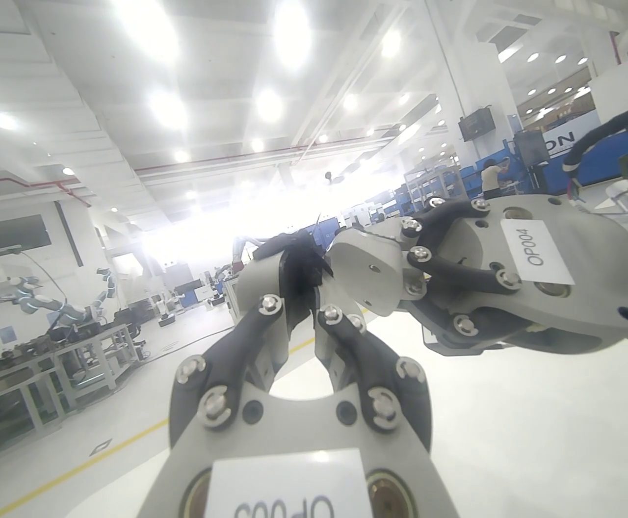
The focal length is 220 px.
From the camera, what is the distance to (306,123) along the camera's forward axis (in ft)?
22.797

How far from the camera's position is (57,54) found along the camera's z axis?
491.6 cm

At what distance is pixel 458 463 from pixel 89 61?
330.06 inches

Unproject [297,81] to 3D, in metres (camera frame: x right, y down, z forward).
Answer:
(-0.119, -4.727, 5.871)

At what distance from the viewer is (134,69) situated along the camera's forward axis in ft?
16.403

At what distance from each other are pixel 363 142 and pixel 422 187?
10.422 ft

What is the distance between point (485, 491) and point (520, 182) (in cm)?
719.8

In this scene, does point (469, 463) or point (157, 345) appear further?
point (157, 345)

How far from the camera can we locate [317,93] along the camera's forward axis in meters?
6.324

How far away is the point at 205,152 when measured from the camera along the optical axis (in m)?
6.993

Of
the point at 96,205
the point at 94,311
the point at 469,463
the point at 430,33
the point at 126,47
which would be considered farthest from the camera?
the point at 96,205

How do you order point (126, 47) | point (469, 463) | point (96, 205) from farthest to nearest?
point (96, 205) → point (126, 47) → point (469, 463)

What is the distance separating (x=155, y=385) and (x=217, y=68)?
650.6 cm

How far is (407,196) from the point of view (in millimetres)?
5892

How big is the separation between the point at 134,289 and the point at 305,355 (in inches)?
273.02

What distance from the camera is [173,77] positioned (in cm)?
510.4

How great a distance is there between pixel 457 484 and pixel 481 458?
4.4cm

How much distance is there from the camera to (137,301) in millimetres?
6615

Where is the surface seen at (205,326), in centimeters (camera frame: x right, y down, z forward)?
(-222.1, 159.5, 504.6)

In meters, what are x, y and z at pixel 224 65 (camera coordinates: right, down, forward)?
(-1.804, -4.489, 5.120)

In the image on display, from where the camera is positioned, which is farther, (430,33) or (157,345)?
(430,33)

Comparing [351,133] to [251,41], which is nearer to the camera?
[251,41]

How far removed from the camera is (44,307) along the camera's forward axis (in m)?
2.754
